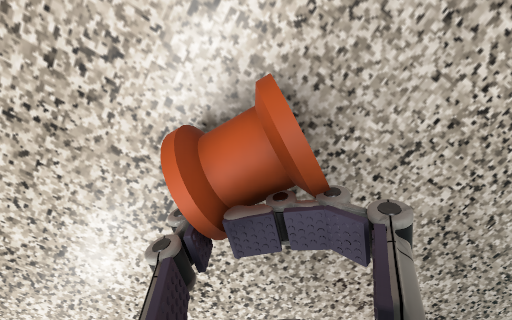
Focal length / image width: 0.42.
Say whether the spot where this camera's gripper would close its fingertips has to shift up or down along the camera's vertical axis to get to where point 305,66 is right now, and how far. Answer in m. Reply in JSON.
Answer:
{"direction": "up", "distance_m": 0.077}

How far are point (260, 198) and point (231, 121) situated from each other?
0.041 metres

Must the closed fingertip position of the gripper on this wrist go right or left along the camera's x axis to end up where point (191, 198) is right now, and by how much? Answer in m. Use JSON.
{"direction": "left", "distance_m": 0.030}

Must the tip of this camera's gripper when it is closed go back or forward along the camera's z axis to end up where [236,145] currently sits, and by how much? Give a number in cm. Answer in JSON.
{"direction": "back", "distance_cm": 4.6}

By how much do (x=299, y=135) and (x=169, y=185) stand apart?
60 millimetres

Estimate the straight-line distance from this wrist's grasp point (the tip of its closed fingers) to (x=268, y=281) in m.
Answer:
0.110

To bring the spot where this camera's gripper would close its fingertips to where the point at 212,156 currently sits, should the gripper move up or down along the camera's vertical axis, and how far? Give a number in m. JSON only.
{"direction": "up", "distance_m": 0.020}

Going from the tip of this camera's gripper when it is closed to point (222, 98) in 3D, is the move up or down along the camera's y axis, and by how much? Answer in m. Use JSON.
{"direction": "up", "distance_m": 0.058}

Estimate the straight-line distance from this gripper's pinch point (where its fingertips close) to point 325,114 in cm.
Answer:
6.7

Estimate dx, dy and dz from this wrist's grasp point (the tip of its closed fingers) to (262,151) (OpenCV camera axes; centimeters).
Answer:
(0.1, -2.2, -5.0)

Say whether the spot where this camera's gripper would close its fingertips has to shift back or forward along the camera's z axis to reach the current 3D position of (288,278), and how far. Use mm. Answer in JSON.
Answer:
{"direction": "forward", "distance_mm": 56}

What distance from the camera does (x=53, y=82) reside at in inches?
5.58

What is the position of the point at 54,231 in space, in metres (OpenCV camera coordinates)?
(-0.164, 0.058, 0.183)

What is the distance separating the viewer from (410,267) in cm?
6.8

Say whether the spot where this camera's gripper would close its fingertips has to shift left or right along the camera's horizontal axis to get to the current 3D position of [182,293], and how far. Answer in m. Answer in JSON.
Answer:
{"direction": "left", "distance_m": 0.030}

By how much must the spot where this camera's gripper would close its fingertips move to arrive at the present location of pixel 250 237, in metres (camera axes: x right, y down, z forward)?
(-0.004, 0.018, -0.045)

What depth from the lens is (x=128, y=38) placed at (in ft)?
0.438

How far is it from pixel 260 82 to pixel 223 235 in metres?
0.075

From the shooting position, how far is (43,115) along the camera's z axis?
0.489ft

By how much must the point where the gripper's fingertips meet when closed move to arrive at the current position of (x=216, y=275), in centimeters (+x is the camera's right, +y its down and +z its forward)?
(-3.8, 8.6, 5.4)
